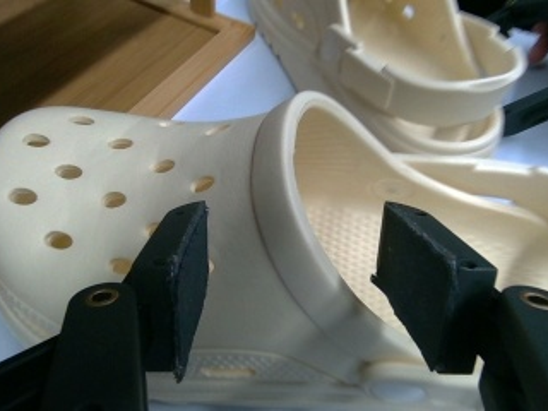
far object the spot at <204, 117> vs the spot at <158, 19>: The spot at <158, 19>
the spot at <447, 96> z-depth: 17 cm
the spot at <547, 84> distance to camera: 30 cm
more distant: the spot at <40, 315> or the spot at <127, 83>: The spot at <127, 83>
